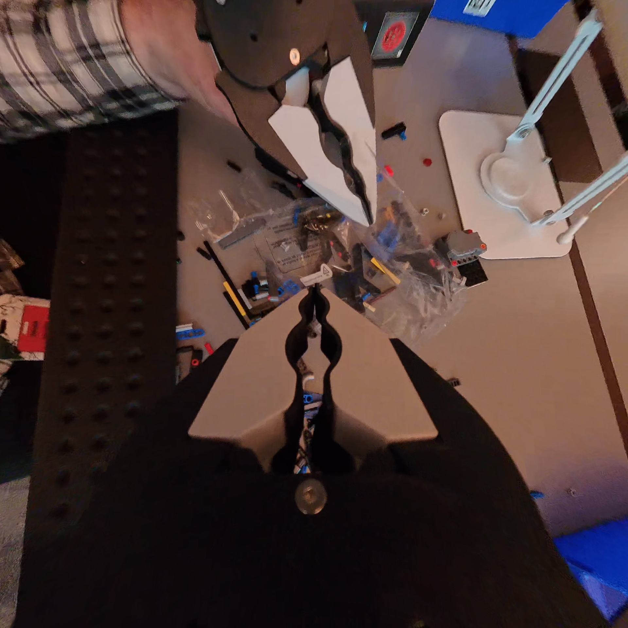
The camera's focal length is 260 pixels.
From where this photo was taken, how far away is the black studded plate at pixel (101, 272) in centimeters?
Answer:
About 23.1cm from the camera.
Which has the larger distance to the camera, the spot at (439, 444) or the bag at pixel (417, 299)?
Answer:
I'd go with the bag at pixel (417, 299).
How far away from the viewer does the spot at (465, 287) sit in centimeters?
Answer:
Close to 32.4cm.
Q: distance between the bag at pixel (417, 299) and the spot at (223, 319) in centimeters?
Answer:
Around 21.8cm.
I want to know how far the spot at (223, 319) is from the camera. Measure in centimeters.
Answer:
26.4cm.
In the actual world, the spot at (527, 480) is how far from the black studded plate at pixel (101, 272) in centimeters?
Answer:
Somewhere around 47.5cm.
